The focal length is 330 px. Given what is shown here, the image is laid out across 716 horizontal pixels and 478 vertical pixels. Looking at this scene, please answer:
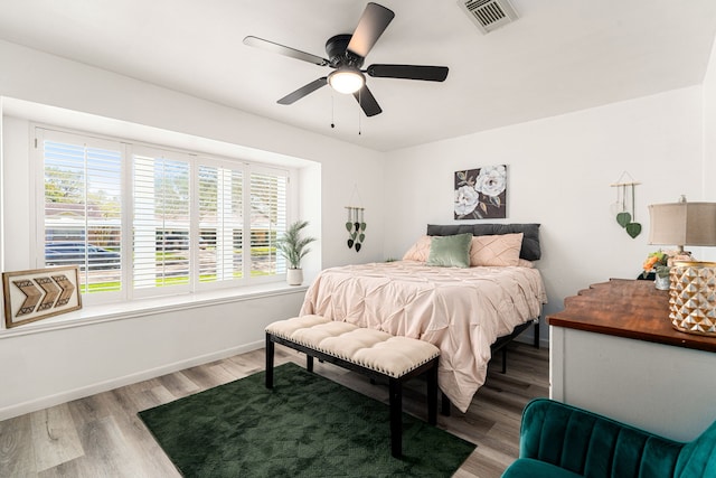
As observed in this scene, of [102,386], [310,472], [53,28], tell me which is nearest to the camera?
[310,472]

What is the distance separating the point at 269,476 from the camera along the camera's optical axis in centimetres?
169

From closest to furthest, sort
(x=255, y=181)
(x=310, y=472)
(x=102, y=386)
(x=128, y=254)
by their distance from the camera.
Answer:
1. (x=310, y=472)
2. (x=102, y=386)
3. (x=128, y=254)
4. (x=255, y=181)

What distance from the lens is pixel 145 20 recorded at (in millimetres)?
2016

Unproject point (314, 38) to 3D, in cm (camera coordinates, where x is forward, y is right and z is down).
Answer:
(220, -28, -132)

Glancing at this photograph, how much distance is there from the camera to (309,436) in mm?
2023

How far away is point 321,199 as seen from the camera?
4316 millimetres

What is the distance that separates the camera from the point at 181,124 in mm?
3037

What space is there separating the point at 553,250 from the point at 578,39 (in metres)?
2.16

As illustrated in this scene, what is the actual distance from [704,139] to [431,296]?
107 inches

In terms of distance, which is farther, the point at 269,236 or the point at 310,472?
the point at 269,236

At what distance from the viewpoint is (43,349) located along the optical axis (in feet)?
7.76

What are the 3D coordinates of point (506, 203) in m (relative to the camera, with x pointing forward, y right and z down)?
(3.98, 1.76, -0.43)

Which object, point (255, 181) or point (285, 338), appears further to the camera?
point (255, 181)

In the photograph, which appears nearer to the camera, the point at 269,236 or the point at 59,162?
the point at 59,162

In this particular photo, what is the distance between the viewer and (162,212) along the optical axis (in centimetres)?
334

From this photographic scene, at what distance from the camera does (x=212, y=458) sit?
1820 mm

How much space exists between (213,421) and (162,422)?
31 centimetres

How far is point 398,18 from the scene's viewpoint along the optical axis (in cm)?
198

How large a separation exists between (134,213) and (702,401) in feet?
12.8

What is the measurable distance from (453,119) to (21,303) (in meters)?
4.10

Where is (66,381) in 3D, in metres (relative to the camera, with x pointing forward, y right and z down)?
(2.45, -2.14, 1.04)

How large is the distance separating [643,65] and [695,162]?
1072 mm
